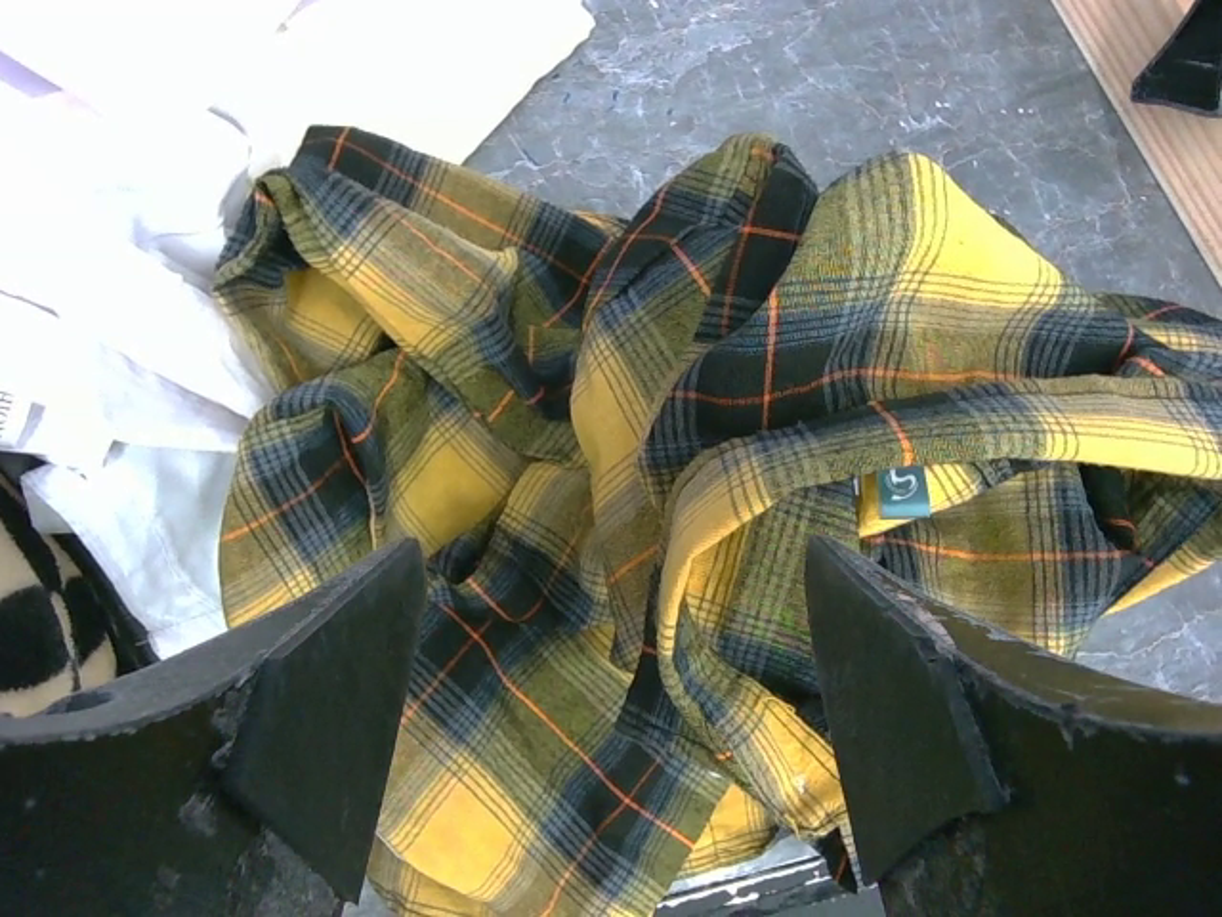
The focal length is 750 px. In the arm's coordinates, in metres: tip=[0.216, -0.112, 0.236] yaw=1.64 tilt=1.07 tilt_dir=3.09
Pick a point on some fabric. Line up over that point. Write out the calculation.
Fabric: at (58, 654)
Spot straight below the gripper: (528, 576)
Error right in the image ≈ -0.162 m
Error up in the image ≈ -0.027 m
Image right, in the arm's axes = (cos(yaw), sin(yaw)) = (cos(1.64), sin(1.64)) = (-0.069, 0.998)
Image up, in the arm's axes = (-sin(yaw), cos(yaw)) = (-0.998, -0.069)
Move = error right × image right + error up × image up = -0.162 × (-0.069, 0.998) + (-0.027) × (-0.998, -0.069) = (0.038, -0.160) m
Goal = tip + move = (0.216, -0.112) + (0.038, -0.160) = (0.254, -0.272) m
Distance to move = √(0.038² + (-0.160)²) = 0.164 m
Lined up before the move (within 0.02 m)? 0.164 ≥ 0.02, so no
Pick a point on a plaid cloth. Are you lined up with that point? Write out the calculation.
Plaid cloth: at (613, 419)
Spot straight below the gripper: (528, 576)
Error right in the image ≈ 0.025 m
Error up in the image ≈ 0.054 m
Image right, in the arm's axes = (cos(yaw), sin(yaw)) = (cos(1.64), sin(1.64)) = (-0.069, 0.998)
Image up, in the arm's axes = (-sin(yaw), cos(yaw)) = (-0.998, -0.069)
Move = error right × image right + error up × image up = 0.025 × (-0.069, 0.998) + 0.054 × (-0.998, -0.069) = (-0.056, 0.021) m
Goal = tip + move = (0.216, -0.112) + (-0.056, 0.021) = (0.160, -0.091) m
Distance to move = √((-0.056)² + 0.021²) = 0.060 m
Lined up (within 0.02 m)? 0.060 ≥ 0.02, so no
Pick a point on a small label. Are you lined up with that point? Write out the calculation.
Small label: at (902, 486)
Spot straight below the gripper: (528, 576)
Error right in the image ≈ 0.104 m
Error up in the image ≈ 0.024 m
Image right, in the arm's axes = (cos(yaw), sin(yaw)) = (cos(1.64), sin(1.64)) = (-0.069, 0.998)
Image up, in the arm's axes = (-sin(yaw), cos(yaw)) = (-0.998, -0.069)
Move = error right × image right + error up × image up = 0.104 × (-0.069, 0.998) + 0.024 × (-0.998, -0.069) = (-0.031, 0.102) m
Goal = tip + move = (0.216, -0.112) + (-0.031, 0.102) = (0.185, -0.010) m
Distance to move = √((-0.031)² + 0.102²) = 0.107 m
Lined up (within 0.02 m)? 0.107 ≥ 0.02, so no
